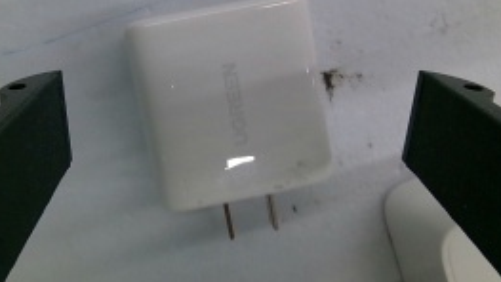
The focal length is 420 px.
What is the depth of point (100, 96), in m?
0.127
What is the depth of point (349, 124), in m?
0.132
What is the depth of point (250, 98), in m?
0.102
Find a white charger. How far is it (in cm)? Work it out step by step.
Pixel: (229, 90)
Endpoints: (214, 8), (247, 196)
Size in the image = √((247 − 214)² + (196 − 8)²) = 191 px
Physical size ≈ 4.7 cm
Distance from the camera = focal length × physical size / size in the image = 420 × 4.7 / 191 = 10.3 cm
